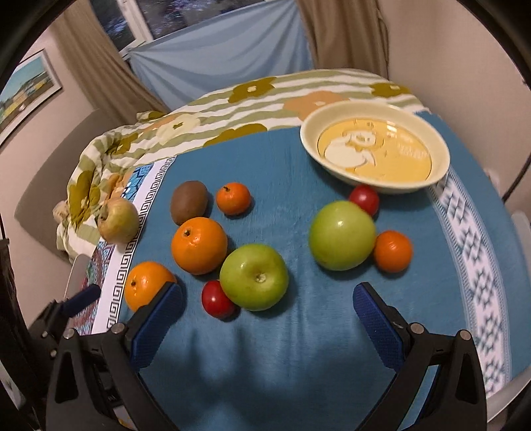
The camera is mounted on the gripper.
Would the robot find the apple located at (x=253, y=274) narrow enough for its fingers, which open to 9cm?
Yes
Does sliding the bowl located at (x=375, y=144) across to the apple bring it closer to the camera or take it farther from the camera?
Closer
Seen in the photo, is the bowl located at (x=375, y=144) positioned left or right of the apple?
Right
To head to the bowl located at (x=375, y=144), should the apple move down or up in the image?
Up
